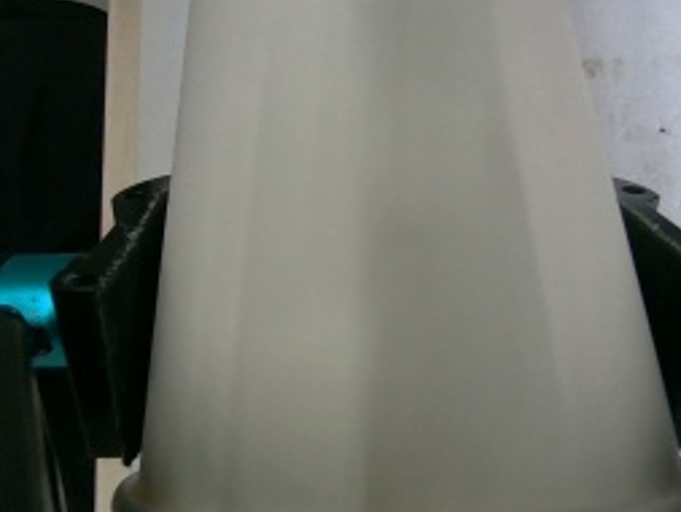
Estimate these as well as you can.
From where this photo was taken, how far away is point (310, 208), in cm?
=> Around 6.6 cm
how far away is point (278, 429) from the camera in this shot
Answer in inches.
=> Around 2.4 in
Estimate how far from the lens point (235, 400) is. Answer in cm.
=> Around 6.4 cm
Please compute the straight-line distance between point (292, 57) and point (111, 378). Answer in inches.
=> Around 1.9 in
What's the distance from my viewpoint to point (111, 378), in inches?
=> Around 3.0 in
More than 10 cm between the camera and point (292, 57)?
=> Nope
